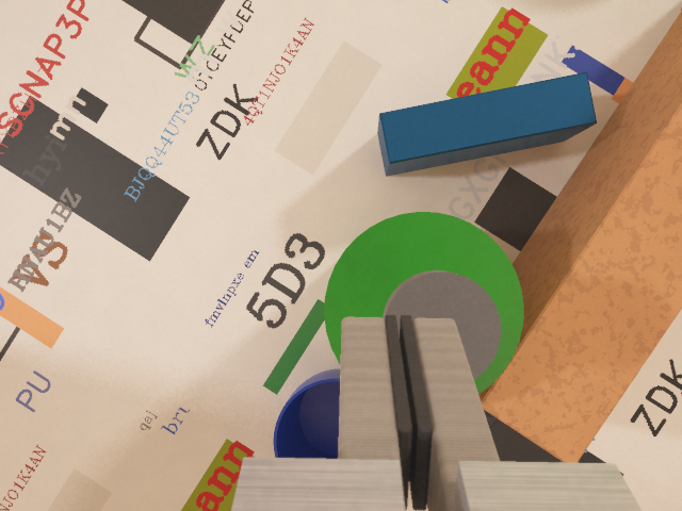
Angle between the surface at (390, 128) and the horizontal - 1 degree
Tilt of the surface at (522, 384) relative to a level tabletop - 0 degrees
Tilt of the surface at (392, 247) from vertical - 31 degrees
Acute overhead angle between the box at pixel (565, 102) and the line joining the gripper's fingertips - 12 degrees
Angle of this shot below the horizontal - 88 degrees
